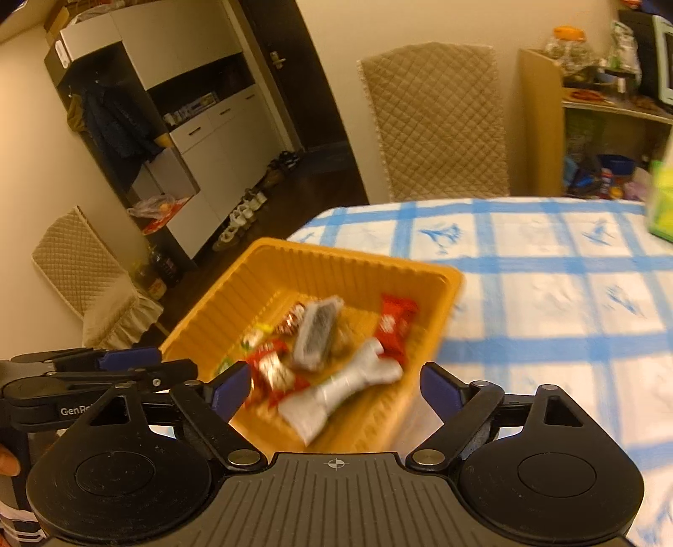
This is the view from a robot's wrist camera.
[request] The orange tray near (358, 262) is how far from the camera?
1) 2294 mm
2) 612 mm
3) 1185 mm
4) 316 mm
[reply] 4
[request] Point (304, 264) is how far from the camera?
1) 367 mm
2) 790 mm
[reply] 1
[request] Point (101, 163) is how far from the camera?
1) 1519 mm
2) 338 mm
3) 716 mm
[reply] 1
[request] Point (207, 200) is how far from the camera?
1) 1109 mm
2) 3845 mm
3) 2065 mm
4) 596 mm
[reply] 3
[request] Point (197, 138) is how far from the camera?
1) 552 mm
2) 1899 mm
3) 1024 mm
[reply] 2
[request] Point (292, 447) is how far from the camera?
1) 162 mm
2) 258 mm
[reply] 2
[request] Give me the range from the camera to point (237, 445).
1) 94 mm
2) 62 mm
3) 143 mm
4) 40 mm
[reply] 2
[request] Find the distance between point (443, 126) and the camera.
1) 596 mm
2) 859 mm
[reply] 2
